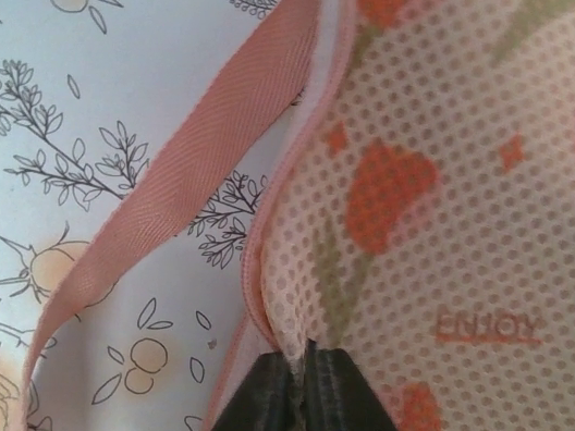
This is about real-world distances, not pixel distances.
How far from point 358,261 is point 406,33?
0.183ft

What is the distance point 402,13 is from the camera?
11.1 centimetres

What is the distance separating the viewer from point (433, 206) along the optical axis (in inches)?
4.36

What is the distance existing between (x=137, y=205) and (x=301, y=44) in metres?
0.058

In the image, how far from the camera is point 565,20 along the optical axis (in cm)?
11.6

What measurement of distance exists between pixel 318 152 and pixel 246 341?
5.0cm

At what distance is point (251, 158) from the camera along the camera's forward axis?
0.118m

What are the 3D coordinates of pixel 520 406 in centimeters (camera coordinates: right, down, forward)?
(5.7, 4.7, 11.3)

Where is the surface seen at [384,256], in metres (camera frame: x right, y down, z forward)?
(0.023, 0.009, 0.109)

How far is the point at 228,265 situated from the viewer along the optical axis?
0.382 ft

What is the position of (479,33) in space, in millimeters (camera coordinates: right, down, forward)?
(47, -45, 113)

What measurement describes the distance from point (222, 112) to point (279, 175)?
0.076 ft

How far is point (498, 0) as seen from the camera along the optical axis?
11.4 cm

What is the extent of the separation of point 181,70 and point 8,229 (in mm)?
54

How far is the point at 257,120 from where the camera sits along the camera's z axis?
0.119 metres

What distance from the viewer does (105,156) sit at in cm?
11.1

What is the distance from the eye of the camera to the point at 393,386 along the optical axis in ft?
0.355

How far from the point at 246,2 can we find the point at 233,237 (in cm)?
6.0
